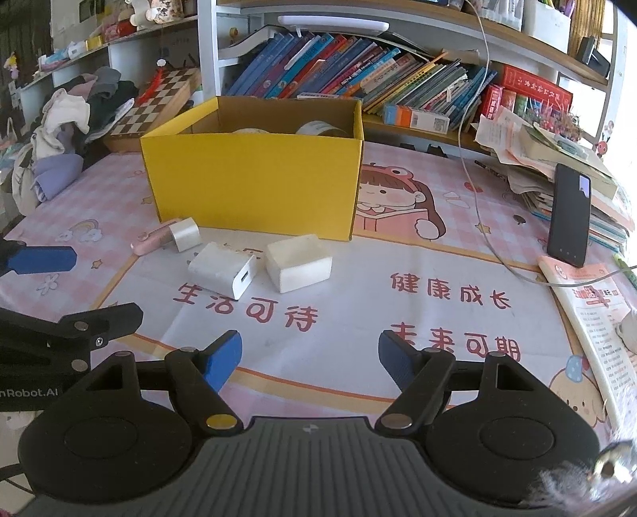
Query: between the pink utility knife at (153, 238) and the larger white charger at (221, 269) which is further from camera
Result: pink utility knife
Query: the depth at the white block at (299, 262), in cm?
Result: 25.9
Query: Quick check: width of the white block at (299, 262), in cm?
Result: 5.9
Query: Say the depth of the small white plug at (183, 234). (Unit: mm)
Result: 296
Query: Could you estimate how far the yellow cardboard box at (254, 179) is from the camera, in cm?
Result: 28.7
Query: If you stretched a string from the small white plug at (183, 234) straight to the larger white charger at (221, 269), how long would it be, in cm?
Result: 8.0
